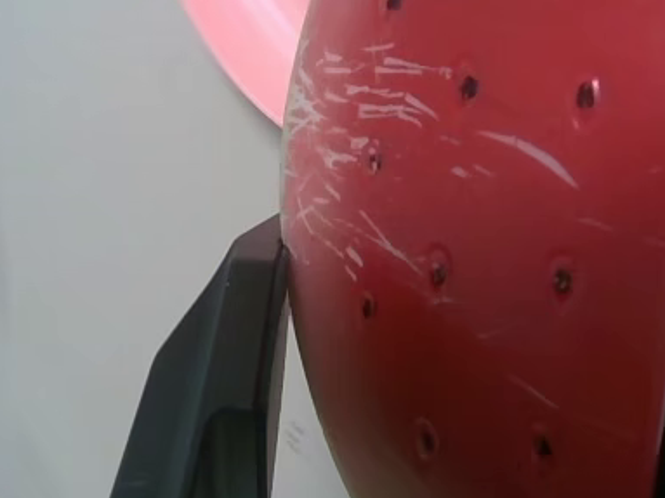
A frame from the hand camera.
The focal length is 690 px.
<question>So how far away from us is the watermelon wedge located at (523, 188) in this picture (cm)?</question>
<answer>Its depth is about 6.9 cm.</answer>
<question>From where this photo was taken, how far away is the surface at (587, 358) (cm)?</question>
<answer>It's about 6.7 cm away.</answer>
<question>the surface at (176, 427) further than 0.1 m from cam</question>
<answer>no</answer>
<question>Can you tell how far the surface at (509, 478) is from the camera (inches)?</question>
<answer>I'd estimate 3.0 in.</answer>
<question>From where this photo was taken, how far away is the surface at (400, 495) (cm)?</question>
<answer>8.9 cm.</answer>
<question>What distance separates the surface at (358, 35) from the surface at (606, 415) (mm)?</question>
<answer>I'd say 53 mm.</answer>
